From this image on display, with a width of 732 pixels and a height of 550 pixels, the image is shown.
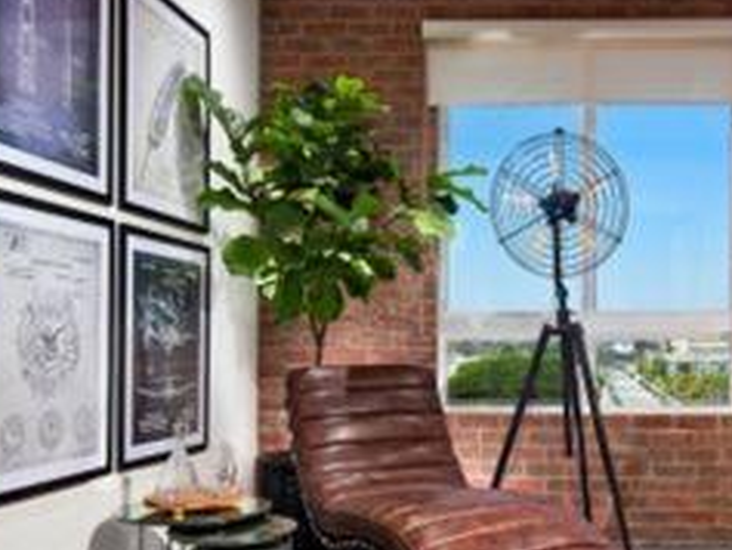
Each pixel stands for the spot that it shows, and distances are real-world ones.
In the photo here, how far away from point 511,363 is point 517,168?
936 mm

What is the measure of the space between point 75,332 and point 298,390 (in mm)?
741

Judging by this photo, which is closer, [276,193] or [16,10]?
[16,10]

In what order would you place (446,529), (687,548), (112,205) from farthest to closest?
(687,548), (112,205), (446,529)

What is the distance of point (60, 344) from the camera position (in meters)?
2.89

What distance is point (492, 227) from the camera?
426cm

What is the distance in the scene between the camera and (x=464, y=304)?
4.37 m

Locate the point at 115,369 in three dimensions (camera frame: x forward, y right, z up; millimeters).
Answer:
(3165, -795, -319)

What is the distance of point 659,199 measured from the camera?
4207mm

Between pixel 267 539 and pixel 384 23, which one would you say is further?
pixel 384 23

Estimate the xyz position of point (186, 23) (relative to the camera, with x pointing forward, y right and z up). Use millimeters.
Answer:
(3724, -651, 959)

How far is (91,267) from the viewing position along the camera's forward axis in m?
3.05

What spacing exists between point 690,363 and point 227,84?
245 centimetres

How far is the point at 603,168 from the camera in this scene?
412 centimetres

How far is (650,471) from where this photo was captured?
4048 millimetres

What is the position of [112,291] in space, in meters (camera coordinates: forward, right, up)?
(3.16, -0.80, -0.06)

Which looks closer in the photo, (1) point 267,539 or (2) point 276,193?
(1) point 267,539

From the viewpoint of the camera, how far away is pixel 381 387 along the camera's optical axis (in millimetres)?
3373

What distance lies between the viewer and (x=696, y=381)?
4.09 m

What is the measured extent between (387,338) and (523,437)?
2.63 ft

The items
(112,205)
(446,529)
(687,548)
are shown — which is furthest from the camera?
(687,548)

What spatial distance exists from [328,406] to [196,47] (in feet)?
5.09

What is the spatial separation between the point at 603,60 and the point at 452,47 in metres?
0.72
